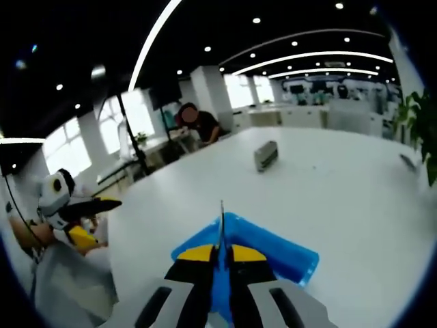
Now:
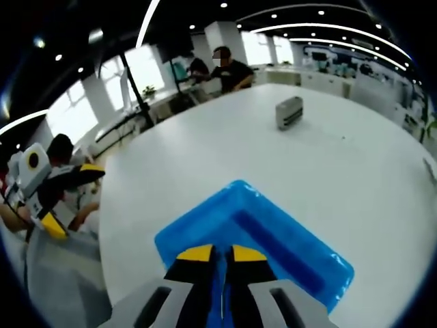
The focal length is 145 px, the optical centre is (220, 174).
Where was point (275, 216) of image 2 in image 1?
[252, 231]
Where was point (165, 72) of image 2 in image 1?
[156, 119]
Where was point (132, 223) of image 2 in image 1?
[141, 253]
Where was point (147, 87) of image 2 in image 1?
[138, 134]
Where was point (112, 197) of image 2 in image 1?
[119, 233]
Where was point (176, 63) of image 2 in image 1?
[166, 111]
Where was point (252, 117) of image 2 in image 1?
[236, 163]
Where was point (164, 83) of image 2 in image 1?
[155, 130]
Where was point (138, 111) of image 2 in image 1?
[135, 158]
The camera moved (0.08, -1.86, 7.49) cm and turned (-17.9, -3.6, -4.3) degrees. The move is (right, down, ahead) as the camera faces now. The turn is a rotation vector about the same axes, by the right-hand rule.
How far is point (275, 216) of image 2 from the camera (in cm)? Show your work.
Same point in image 1: (252, 231)
Lens distortion: too large to triangulate
Depth ≈ 13.2 cm
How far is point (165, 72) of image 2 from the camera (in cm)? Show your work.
Same point in image 1: (156, 119)
Lens distortion: too large to triangulate
Depth ≈ 301.4 cm
